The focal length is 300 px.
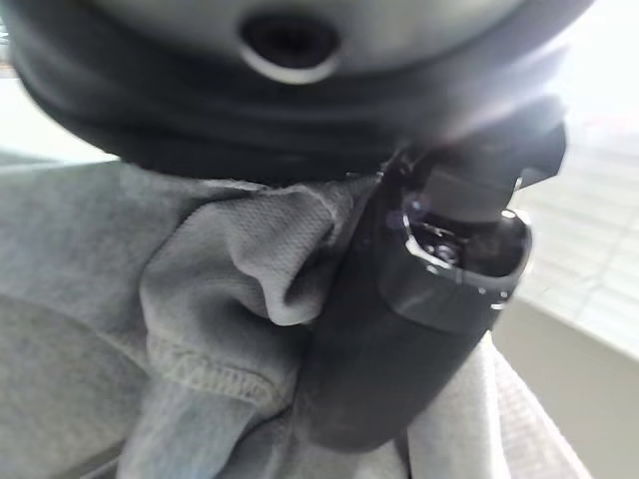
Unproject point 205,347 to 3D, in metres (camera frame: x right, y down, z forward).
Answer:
(-0.027, 0.020, 0.064)

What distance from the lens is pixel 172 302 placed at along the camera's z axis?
63 mm

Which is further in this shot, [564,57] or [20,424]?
[20,424]

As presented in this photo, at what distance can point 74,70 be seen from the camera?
4.8 centimetres

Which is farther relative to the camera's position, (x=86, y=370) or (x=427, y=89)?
(x=86, y=370)

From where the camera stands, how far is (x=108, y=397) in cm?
7.3

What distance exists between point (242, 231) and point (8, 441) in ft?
0.25

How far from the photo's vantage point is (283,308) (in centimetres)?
6.4

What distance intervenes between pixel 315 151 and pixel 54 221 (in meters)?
0.06

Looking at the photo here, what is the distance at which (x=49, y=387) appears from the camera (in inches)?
2.87

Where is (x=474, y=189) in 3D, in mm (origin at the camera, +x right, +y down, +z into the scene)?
(29, -13, 61)

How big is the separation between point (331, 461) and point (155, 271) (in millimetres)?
67

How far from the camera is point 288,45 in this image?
4.6 cm

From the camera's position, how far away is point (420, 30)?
0.140ft

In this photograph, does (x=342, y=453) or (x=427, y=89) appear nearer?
(x=427, y=89)

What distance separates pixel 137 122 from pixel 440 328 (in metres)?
0.07

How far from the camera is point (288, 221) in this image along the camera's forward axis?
64mm

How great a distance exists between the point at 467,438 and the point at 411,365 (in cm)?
2.8

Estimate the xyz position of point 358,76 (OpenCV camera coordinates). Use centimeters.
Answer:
(0.4, -2.9, 5.0)

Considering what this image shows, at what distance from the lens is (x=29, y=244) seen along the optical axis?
6.7 centimetres

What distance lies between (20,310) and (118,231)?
0.04m
